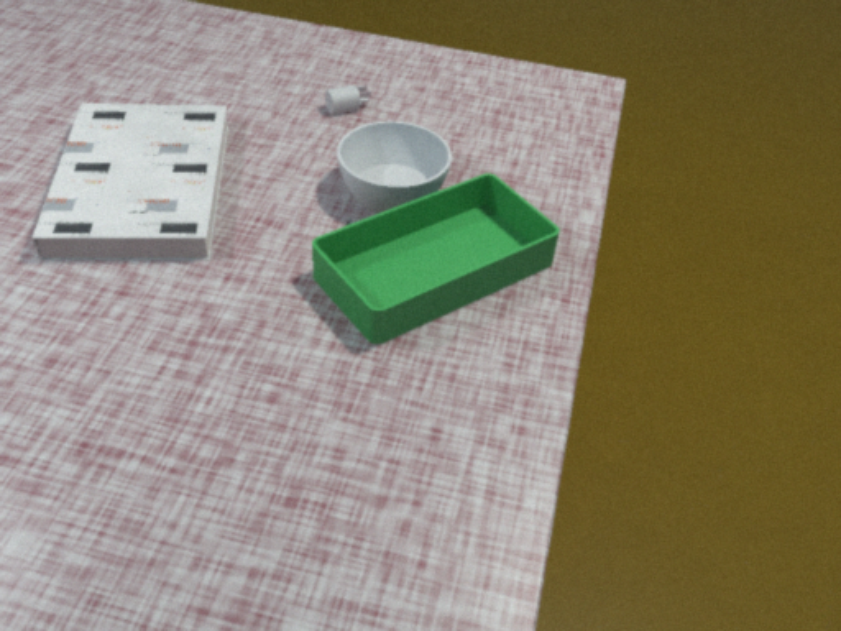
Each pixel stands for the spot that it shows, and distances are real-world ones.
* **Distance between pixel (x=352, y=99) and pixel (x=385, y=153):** 0.107 m
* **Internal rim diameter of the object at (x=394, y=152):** 0.109 m
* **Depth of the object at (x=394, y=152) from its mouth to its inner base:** 0.043 m
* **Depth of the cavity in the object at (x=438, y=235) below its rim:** 0.037 m
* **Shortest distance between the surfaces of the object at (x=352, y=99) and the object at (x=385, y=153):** 0.097 m
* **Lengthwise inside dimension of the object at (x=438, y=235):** 0.204 m
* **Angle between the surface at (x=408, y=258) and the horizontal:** 0 deg
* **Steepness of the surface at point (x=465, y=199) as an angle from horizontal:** 90 deg
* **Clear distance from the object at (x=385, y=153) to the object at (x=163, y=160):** 0.121 m
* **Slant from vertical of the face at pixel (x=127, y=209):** 90 deg
